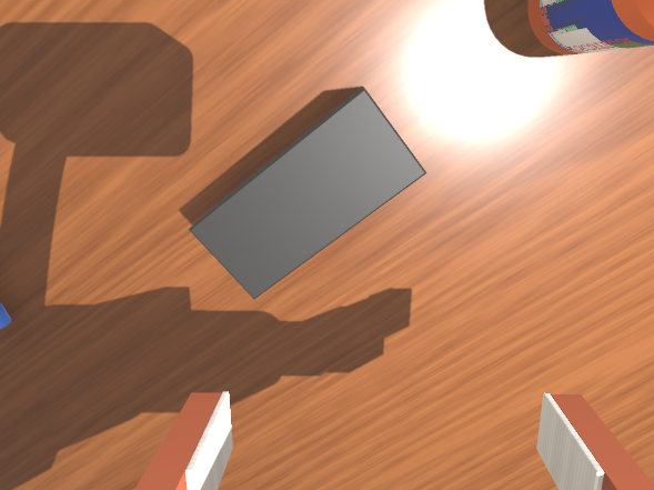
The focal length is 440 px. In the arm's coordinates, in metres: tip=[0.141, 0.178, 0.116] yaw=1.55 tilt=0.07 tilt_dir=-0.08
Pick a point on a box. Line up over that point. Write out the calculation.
Box: at (309, 195)
Going straight down, the gripper lands at: (372, 265)
Gap right in the image ≈ -0.029 m
Gap up in the image ≈ 0.054 m
Image right, in the arm's axes = (cos(yaw), sin(yaw)) = (cos(1.55), sin(1.55)) = (0.021, 1.000)
Image up, in the arm's axes = (-sin(yaw), cos(yaw)) = (-1.000, 0.021)
Move = gap right × image right + gap up × image up = -0.029 × (0.021, 1.000) + 0.054 × (-1.000, 0.021) = (-0.055, -0.028) m
New position = tip + move = (0.141, 0.178) + (-0.055, -0.028) = (0.086, 0.150) m
Length of the move = √((-0.055)² + (-0.028)²) = 0.062 m
Lined up before moving (within 0.02 m)? 0.062 ≥ 0.02, so no
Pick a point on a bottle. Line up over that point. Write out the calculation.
Bottle: at (620, 2)
Going straight down, the gripper lands at: (372, 265)
Gap right in the image ≈ 0.074 m
Gap up in the image ≈ 0.125 m
Image right, in the arm's axes = (cos(yaw), sin(yaw)) = (cos(1.55), sin(1.55)) = (0.021, 1.000)
Image up, in the arm's axes = (-sin(yaw), cos(yaw)) = (-1.000, 0.021)
Move = gap right × image right + gap up × image up = 0.074 × (0.021, 1.000) + 0.125 × (-1.000, 0.021) = (-0.123, 0.077) m
New position = tip + move = (0.141, 0.178) + (-0.123, 0.077) = (0.018, 0.255) m
Length of the move = √((-0.123)² + 0.077²) = 0.145 m
Lined up before moving (within 0.02 m)? 0.145 ≥ 0.02, so no
